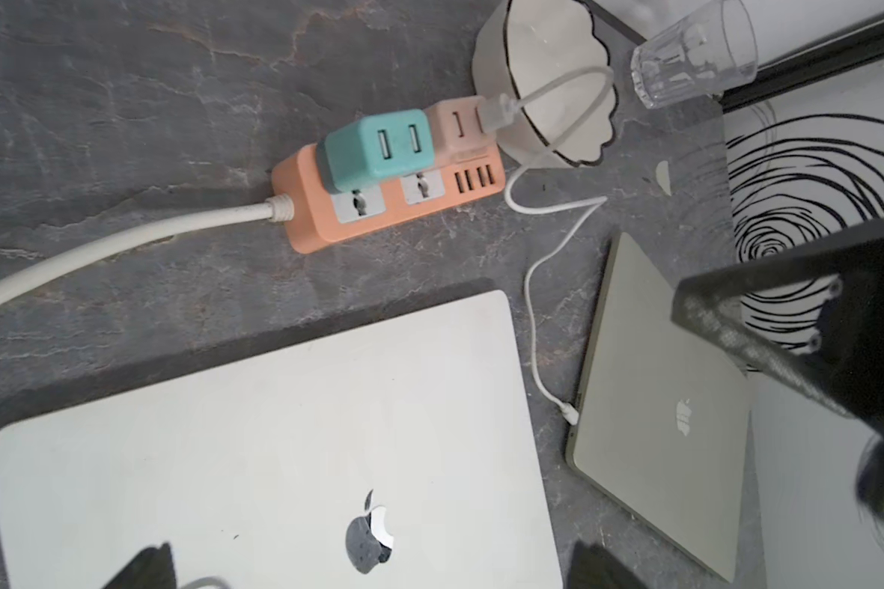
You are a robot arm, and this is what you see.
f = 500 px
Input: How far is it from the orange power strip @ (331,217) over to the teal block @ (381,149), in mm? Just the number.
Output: 48
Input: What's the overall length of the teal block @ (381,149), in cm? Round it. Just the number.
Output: 5
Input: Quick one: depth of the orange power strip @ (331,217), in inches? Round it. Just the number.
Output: 10
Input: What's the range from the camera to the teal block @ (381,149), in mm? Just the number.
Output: 227
